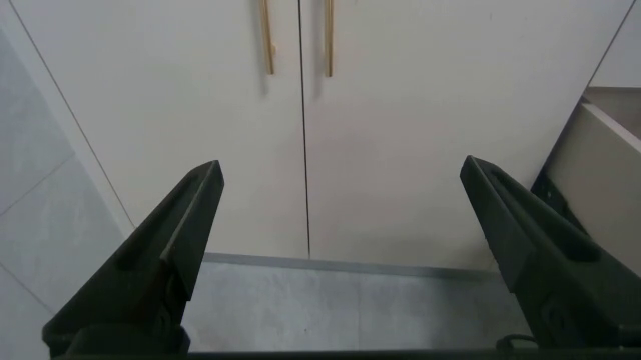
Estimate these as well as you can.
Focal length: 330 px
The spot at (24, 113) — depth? 19.6 inches
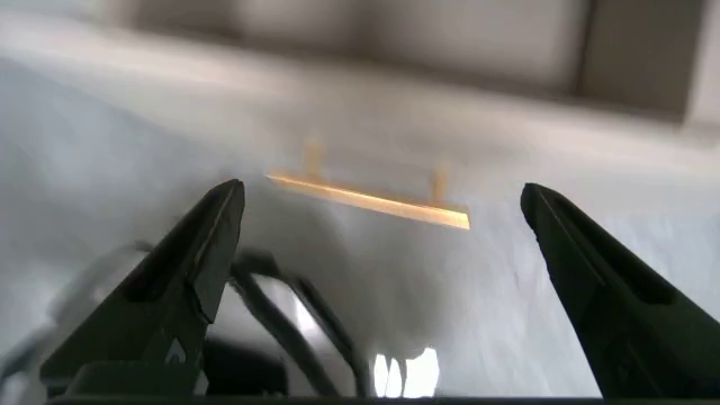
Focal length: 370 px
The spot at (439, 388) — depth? 24.6 inches
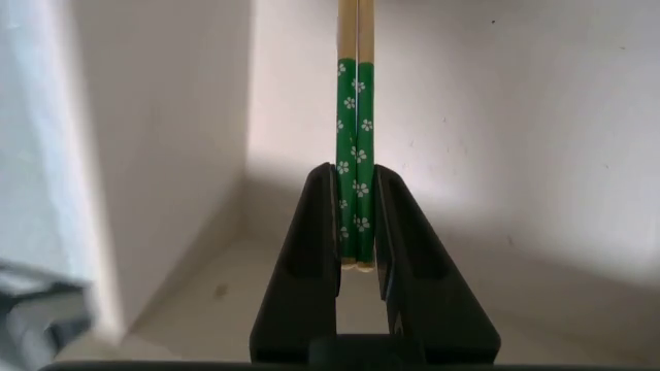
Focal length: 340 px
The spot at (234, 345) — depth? 8.0 inches
